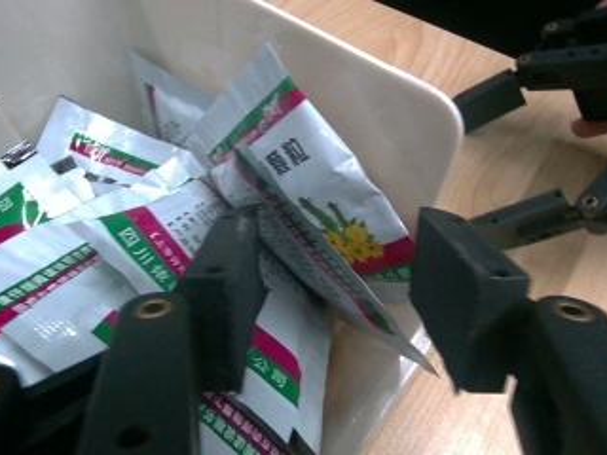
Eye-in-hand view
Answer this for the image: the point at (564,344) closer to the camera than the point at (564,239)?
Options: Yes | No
Yes
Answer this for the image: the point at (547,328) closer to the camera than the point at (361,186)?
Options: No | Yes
Yes
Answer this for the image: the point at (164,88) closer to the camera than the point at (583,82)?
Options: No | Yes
Yes
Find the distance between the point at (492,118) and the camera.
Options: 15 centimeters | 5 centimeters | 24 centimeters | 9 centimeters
24 centimeters
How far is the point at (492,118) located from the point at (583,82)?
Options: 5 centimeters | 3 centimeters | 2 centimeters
5 centimeters
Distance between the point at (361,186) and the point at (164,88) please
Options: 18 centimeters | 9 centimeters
9 centimeters
